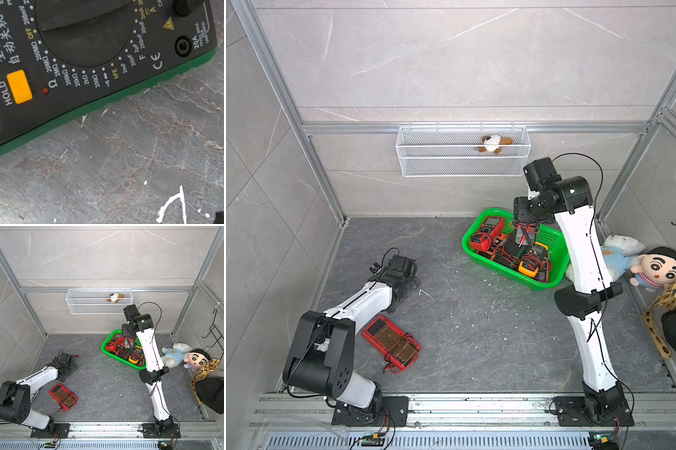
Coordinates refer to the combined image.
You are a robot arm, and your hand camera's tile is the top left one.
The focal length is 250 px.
Input: The spot at 79,17: more than 6cm from the lens or not?
Options: No | Yes
Output: Yes
Input: Guess how far the spot at 19,218 is from the lens.
Options: 26.3cm | 13.6cm
Output: 13.6cm
Input: What's the distance to the spot at 220,52 from the camera position?
Options: 16.4cm | 7.6cm
Output: 16.4cm
